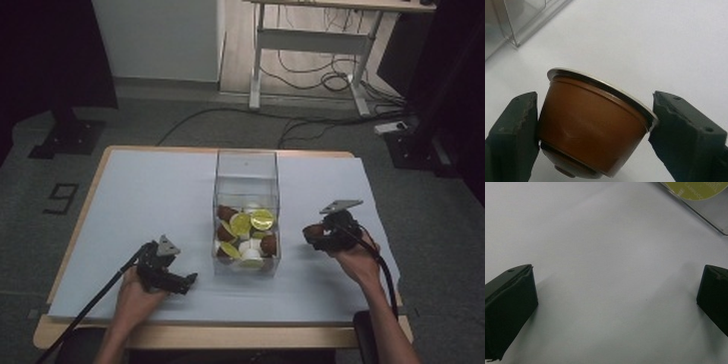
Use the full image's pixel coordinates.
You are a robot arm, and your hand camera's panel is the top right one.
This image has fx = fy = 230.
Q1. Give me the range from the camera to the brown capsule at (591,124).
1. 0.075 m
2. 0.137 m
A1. 1

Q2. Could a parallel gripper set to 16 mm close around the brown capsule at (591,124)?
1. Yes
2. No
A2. 2

